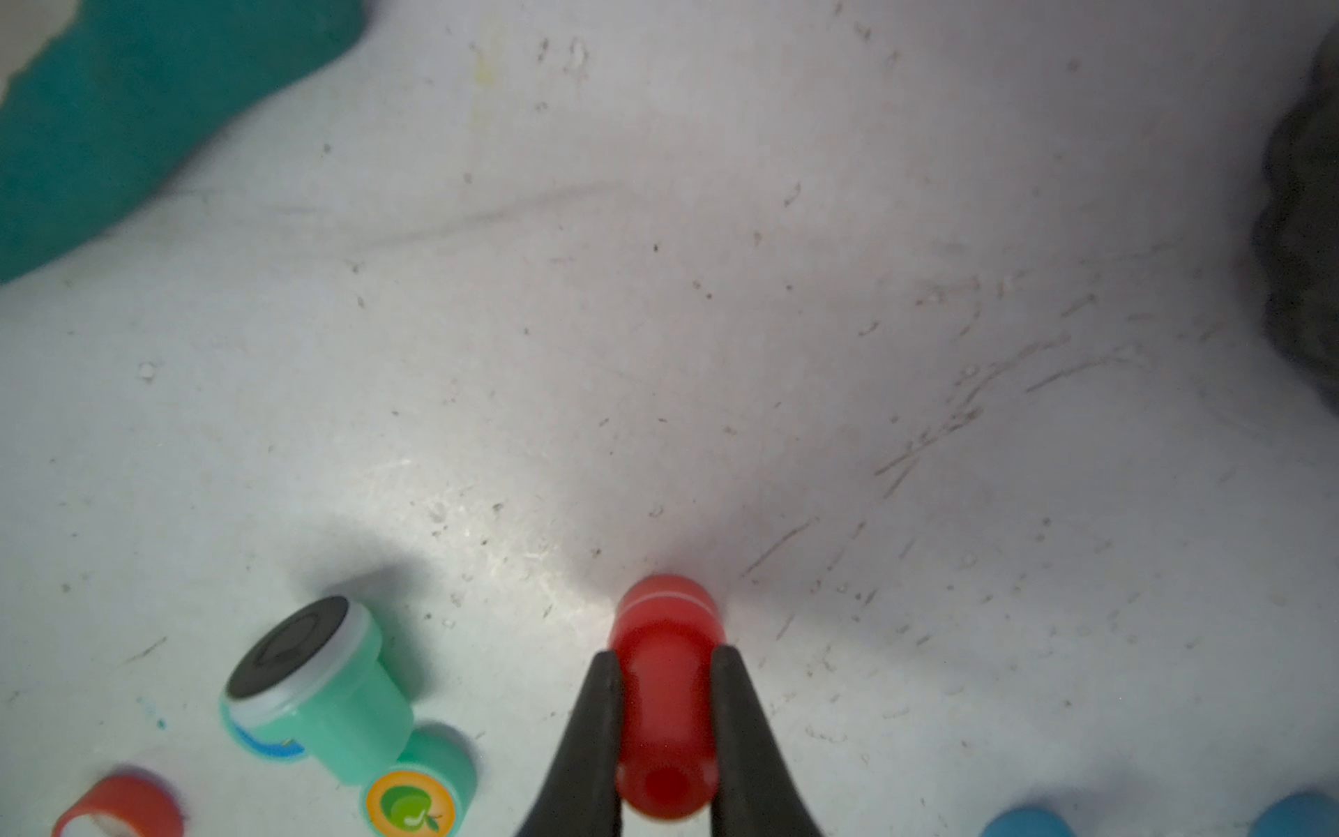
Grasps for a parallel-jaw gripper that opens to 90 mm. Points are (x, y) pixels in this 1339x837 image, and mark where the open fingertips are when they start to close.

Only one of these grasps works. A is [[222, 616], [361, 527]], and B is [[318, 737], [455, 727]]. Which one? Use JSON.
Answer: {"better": "B", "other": "slips"}

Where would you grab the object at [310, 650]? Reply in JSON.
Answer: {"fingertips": [[278, 762], [437, 545]]}

